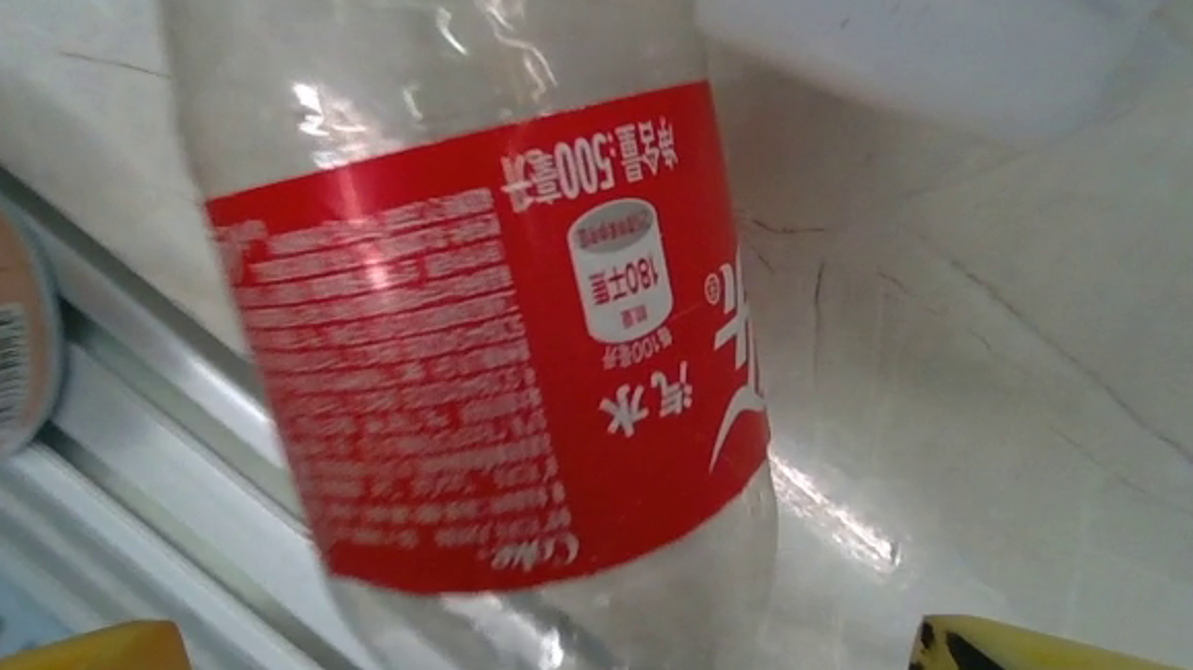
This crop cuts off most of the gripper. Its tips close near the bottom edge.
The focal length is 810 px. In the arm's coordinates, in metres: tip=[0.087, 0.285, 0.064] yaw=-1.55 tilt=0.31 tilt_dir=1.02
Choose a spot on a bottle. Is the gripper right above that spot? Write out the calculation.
Bottle: pixel (450, 135)
Where the gripper would land: (623, 472)
Error right in the image ≈ -0.007 m
Error up in the image ≈ 0.058 m
Image right, in the arm's axes = (cos(yaw), sin(yaw)) = (cos(-1.55), sin(-1.55)) = (0.021, -1.000)
Image up, in the arm's axes = (-sin(yaw), cos(yaw)) = (1.000, 0.021)
Move = error right * image right + error up * image up = -0.007 * (0.021, -1.000) + 0.058 * (1.000, 0.021) = (0.058, 0.008) m
Goal = tip + move = (0.087, 0.285) + (0.058, 0.008) = (0.145, 0.293) m
Distance to move = sqrt(0.058^2 + 0.008^2) = 0.059 m
Lined up (within 0.02 m)? 0.059 >= 0.02, so no
